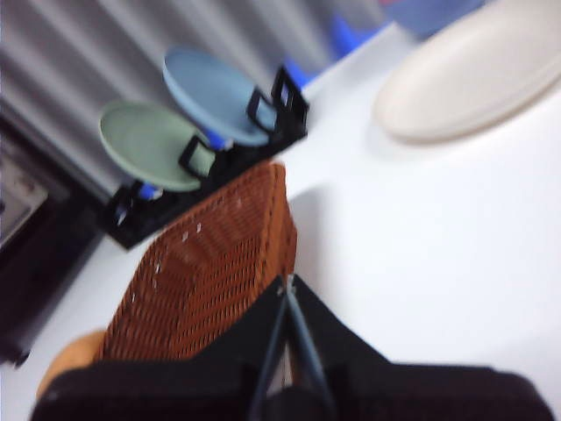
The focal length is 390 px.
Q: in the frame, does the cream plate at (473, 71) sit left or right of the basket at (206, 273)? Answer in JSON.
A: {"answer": "right"}
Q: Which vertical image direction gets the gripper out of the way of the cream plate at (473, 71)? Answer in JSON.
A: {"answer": "down"}
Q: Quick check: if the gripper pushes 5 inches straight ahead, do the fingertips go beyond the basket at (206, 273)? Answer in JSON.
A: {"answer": false}
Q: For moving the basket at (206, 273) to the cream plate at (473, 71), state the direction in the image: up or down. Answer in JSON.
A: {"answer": "up"}
